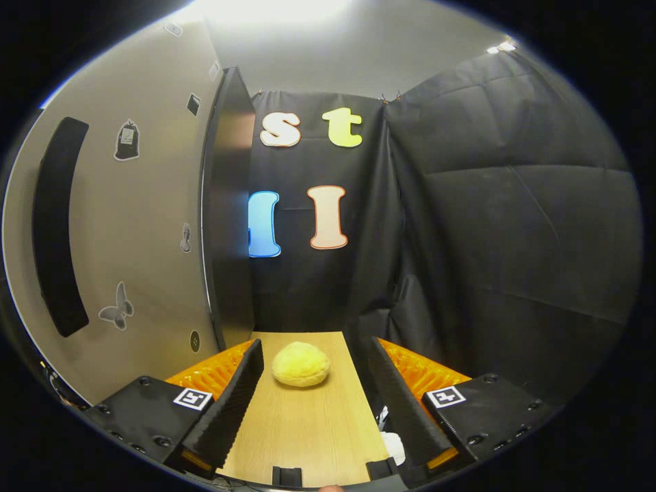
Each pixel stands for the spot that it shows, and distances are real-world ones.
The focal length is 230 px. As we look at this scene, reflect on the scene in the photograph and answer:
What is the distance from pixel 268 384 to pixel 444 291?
25.38 inches

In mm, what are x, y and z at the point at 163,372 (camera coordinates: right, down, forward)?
(-199, 176, 165)

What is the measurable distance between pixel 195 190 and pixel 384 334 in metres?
0.969

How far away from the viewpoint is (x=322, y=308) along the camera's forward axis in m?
0.950

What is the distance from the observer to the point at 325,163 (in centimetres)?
93.9

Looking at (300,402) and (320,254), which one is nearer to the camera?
(300,402)

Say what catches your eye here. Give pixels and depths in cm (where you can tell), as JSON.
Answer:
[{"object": "open door", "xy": [150, 225], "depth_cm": 19.6}, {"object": "table", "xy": [307, 430]}]

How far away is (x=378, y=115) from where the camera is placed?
3.193ft

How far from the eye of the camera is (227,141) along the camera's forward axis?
389 mm

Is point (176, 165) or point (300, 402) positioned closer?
point (176, 165)

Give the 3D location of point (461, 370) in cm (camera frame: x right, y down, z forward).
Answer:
(44.5, 45.3, 50.4)

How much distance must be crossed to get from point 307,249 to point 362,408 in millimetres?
716

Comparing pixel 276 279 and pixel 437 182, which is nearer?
pixel 437 182

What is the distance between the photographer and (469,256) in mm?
542

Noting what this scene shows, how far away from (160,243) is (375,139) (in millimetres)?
1074

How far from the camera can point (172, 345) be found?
8.17 inches

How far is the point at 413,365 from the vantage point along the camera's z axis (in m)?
0.097

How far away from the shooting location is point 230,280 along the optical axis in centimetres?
45.7
